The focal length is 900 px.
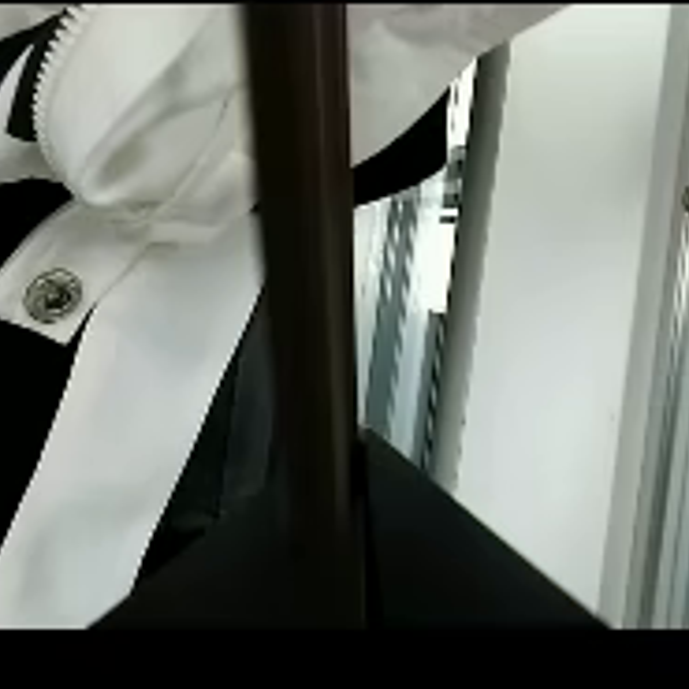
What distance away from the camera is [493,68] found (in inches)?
10.56

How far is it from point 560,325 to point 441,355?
1.72 inches

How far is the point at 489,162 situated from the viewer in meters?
0.27

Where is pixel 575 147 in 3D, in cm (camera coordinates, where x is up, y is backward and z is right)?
(6.2, -28.2, 7.3)

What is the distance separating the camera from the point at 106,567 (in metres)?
0.23

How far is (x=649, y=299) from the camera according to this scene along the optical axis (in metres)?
0.30

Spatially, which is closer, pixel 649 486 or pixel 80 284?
pixel 80 284

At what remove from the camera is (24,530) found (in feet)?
0.72

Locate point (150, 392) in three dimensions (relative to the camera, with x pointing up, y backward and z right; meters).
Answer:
(-0.013, -0.231, -0.050)

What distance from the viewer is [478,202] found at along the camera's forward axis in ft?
0.89

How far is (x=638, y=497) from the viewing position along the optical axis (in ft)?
1.00

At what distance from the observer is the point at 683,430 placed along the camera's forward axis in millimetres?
301

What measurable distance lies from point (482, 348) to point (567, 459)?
0.05 m

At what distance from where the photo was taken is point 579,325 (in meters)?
0.29

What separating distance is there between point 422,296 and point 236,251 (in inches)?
2.37

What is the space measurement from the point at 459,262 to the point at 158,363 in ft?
0.31

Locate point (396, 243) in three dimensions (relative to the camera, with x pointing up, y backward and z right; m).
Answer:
(0.029, -0.261, 0.015)

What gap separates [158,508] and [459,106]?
0.472 feet

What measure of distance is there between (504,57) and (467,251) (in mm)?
60
